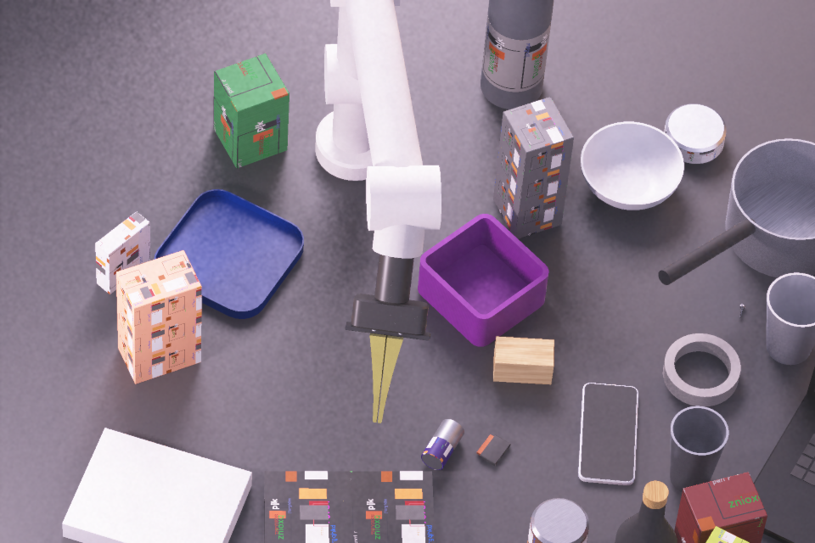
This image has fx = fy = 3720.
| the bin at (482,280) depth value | 16.5 feet |
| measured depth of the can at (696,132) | 16.9 feet |
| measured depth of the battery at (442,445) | 15.9 feet |
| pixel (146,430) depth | 16.0 feet |
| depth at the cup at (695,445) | 15.9 feet |
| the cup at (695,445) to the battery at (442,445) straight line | 1.1 feet |
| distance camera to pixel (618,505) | 15.9 feet |
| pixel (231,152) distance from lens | 16.8 feet |
